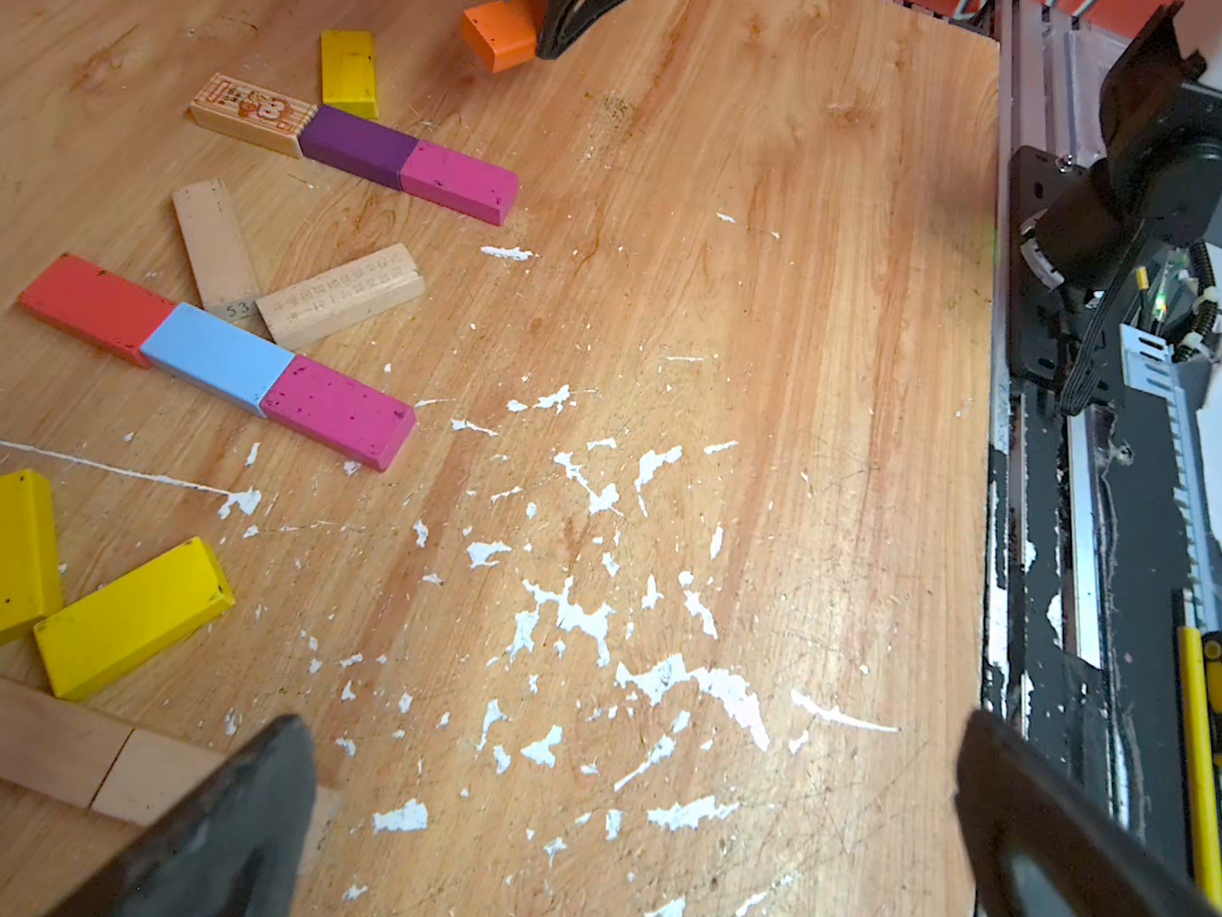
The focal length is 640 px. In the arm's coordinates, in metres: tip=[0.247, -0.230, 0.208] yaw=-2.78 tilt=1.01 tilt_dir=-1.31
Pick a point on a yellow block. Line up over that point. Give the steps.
Yellow block: at (162, 600)
Spot straight below the gripper: (564, 768)
Gap right in the image ≈ -0.160 m
Gap up in the image ≈ 0.053 m
Image right, in the arm's axes = (cos(yaw), sin(yaw)) = (cos(-2.78), sin(-2.78)) = (-0.935, -0.354)
Image up, in the arm's axes = (-sin(yaw), cos(yaw)) = (0.354, -0.935)
Move = gap right * image right + gap up * image up = -0.160 * (-0.935, -0.354) + 0.053 * (0.354, -0.935) = (0.168, 0.007) m
New position = tip + move = (0.247, -0.230) + (0.168, 0.007) = (0.415, -0.223) m
Length of the move = sqrt(0.168^2 + 0.007^2) = 0.168 m
Lined up before the move (within 0.02 m)? 0.168 >= 0.02, so no
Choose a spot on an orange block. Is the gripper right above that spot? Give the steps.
Orange block: at (500, 30)
Spot straight below the gripper: (564, 768)
Gap right in the image ≈ -0.055 m
Gap up in the image ≈ 0.316 m
Image right, in the arm's axes = (cos(yaw), sin(yaw)) = (cos(-2.78), sin(-2.78)) = (-0.935, -0.354)
Image up, in the arm's axes = (-sin(yaw), cos(yaw)) = (0.354, -0.935)
Move = gap right * image right + gap up * image up = -0.055 * (-0.935, -0.354) + 0.316 * (0.354, -0.935) = (0.163, -0.276) m
New position = tip + move = (0.247, -0.230) + (0.163, -0.276) = (0.410, -0.506) m
Length of the move = sqrt(0.163^2 + (-0.276)^2) = 0.321 m
Lined up (within 0.02 m)? 0.321 >= 0.02, so no
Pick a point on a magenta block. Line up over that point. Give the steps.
Magenta block: at (341, 413)
Spot straight below the gripper: (564, 768)
Gap right in the image ≈ -0.110 m
Gap up in the image ≈ 0.131 m
Image right, in the arm's axes = (cos(yaw), sin(yaw)) = (cos(-2.78), sin(-2.78)) = (-0.935, -0.354)
Image up, in the arm's axes = (-sin(yaw), cos(yaw)) = (0.354, -0.935)
Move = gap right * image right + gap up * image up = -0.110 * (-0.935, -0.354) + 0.131 * (0.354, -0.935) = (0.149, -0.084) m
New position = tip + move = (0.247, -0.230) + (0.149, -0.084) = (0.396, -0.314) m
Length of the move = sqrt(0.149^2 + (-0.084)^2) = 0.171 m
Lined up before the move (within 0.02 m)? 0.171 >= 0.02, so no
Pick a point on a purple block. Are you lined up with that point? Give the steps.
Purple block: at (347, 142)
Spot straight below the gripper: (564, 768)
Gap right in the image ≈ -0.139 m
Gap up in the image ≈ 0.291 m
Image right, in the arm's axes = (cos(yaw), sin(yaw)) = (cos(-2.78), sin(-2.78)) = (-0.935, -0.354)
Image up, in the arm's axes = (-sin(yaw), cos(yaw)) = (0.354, -0.935)
Move = gap right * image right + gap up * image up = -0.139 * (-0.935, -0.354) + 0.291 * (0.354, -0.935) = (0.233, -0.223) m
New position = tip + move = (0.247, -0.230) + (0.233, -0.223) = (0.480, -0.453) m
Length of the move = sqrt(0.233^2 + (-0.223)^2) = 0.323 m
Lined up (within 0.02 m)? 0.323 >= 0.02, so no
